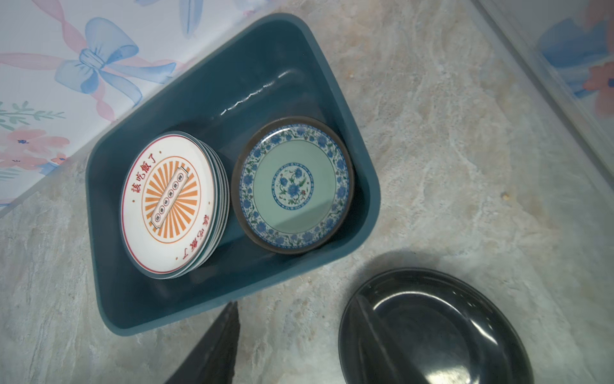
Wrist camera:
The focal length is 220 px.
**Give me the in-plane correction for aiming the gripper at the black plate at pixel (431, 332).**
5.2 inches to the right, 4.6 inches down

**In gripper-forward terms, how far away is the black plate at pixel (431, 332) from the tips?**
2.6 inches

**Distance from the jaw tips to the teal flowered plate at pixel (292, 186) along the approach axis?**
6.9 inches

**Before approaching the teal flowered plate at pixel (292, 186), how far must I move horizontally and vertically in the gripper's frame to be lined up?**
0.1 inches to the left, 0.9 inches down

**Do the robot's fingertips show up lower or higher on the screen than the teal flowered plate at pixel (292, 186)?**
lower

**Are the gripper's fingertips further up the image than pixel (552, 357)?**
yes

